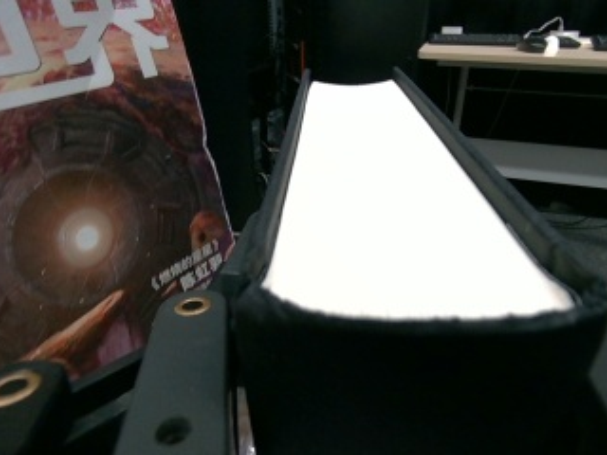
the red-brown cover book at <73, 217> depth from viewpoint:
0.153 m.
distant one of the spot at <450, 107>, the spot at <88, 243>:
The spot at <450, 107>.
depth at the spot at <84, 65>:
0.149 m.
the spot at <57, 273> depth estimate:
0.150 m.
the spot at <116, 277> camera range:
0.169 m.
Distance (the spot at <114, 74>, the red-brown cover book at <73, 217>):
0.055 m.
